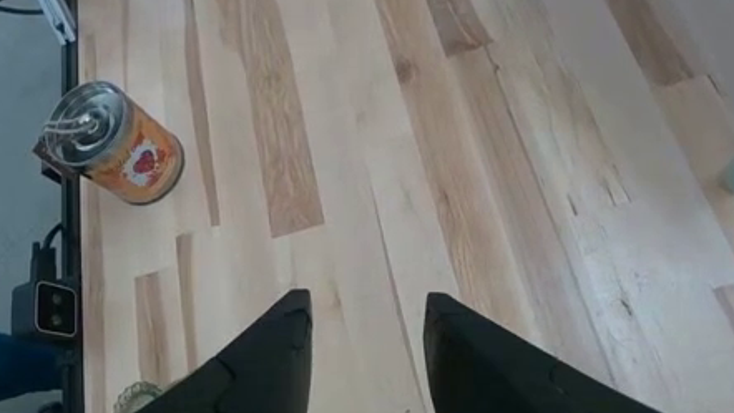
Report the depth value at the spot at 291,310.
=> roughly 92 mm
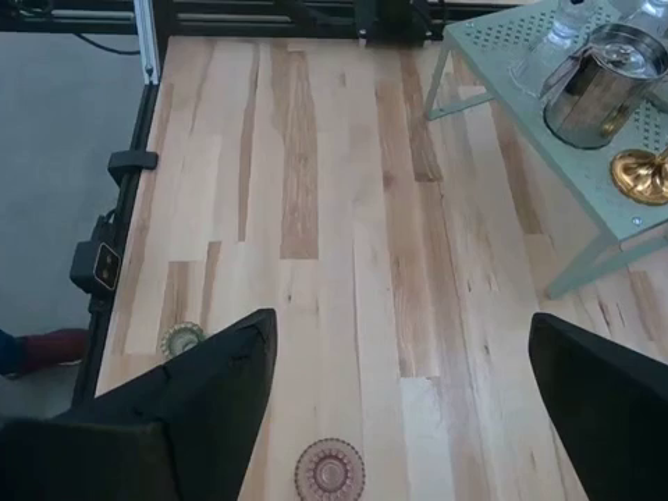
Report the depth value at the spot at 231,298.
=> roughly 528 mm
